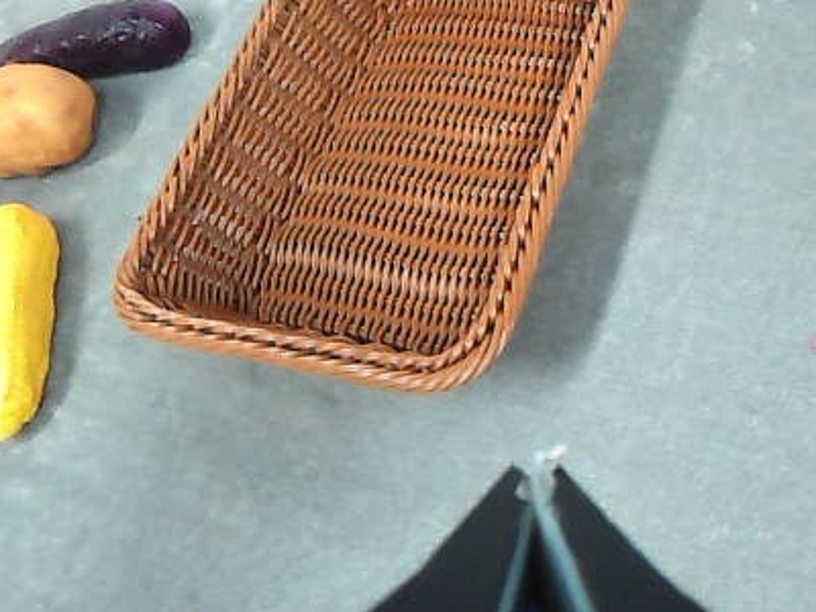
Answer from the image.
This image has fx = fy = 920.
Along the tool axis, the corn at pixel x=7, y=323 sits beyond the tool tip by 30.7 cm.
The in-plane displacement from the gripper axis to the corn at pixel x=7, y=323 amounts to 26.5 cm left and 10.0 cm down.
